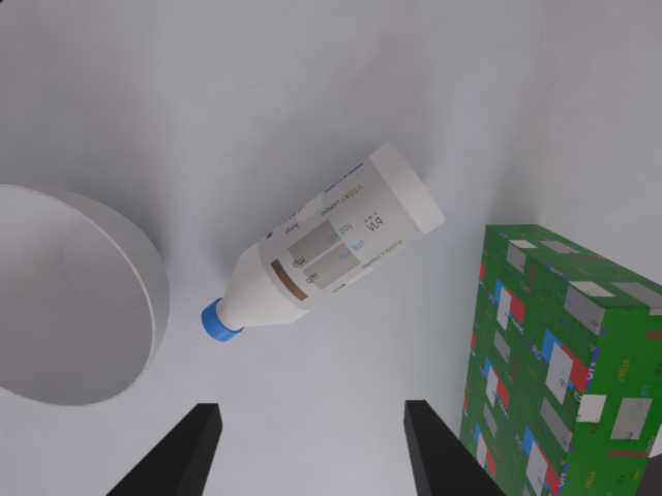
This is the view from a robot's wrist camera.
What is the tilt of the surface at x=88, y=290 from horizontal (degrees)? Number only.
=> 1
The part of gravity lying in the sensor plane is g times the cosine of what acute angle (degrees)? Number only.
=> 71
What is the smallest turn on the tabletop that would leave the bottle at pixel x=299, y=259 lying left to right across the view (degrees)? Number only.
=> 38
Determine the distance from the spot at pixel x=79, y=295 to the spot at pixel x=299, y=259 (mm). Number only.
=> 216
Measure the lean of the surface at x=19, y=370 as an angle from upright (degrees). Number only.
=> 14
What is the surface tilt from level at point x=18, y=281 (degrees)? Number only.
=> 58
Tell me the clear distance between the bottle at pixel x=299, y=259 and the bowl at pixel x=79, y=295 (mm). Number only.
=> 21
